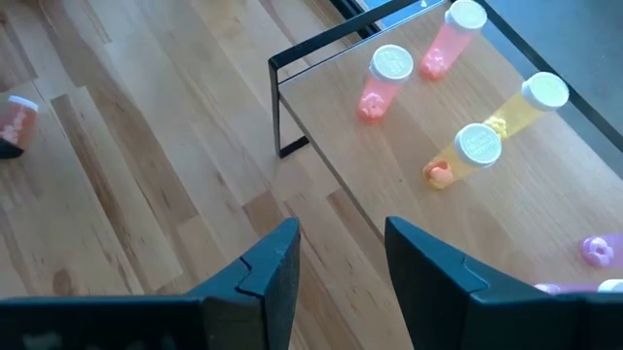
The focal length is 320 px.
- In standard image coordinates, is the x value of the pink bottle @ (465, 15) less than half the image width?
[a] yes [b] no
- b
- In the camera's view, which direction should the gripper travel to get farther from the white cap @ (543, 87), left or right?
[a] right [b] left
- b
